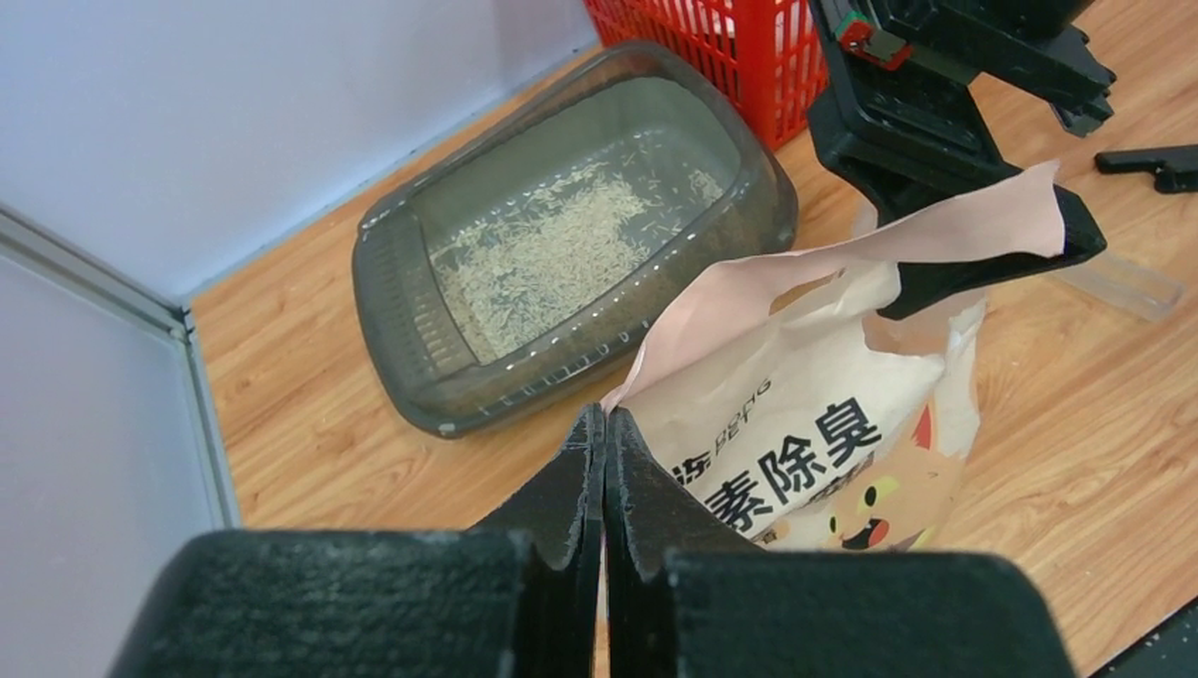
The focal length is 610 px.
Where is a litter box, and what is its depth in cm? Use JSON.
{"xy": [530, 250], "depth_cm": 58.1}
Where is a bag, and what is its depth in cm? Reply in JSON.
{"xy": [804, 403], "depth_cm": 22.8}
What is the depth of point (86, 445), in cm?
50.2
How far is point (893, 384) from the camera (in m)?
0.238
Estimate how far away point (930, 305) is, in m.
0.243
